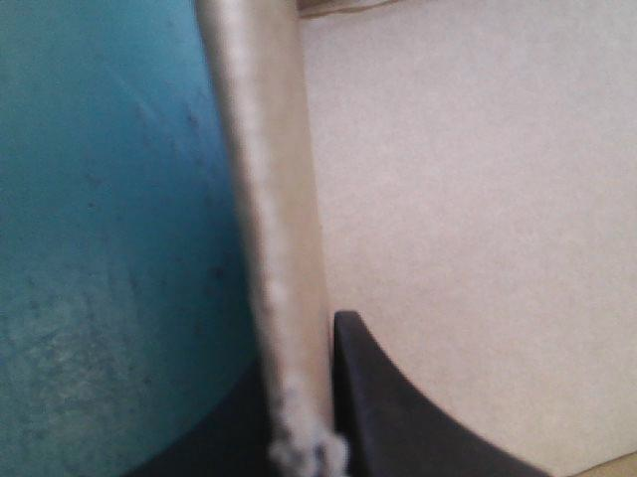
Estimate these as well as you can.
**Question:** How far is the point at (25, 263) from where the picture was taken in millimeters?
**Answer:** 150

**Question:** What's the camera depth reading for the point at (202, 268) in millimeters?
**Answer:** 152

**Question:** the point at (606, 177) further than 100mm from cam
**Answer:** Yes.

**Question:** Looking at this photo, what's the depth of the point at (22, 378) in millimeters?
**Answer:** 152

**Question:** Estimate the distance from the camera to the point at (28, 338). (Unit: millimeters)
**Answer:** 152

**Question:** Is the point at (550, 94) more than 60mm from where the picture was taken?
**Answer:** Yes.

**Question:** the depth at the point at (31, 29) in millimeters?
**Answer:** 144

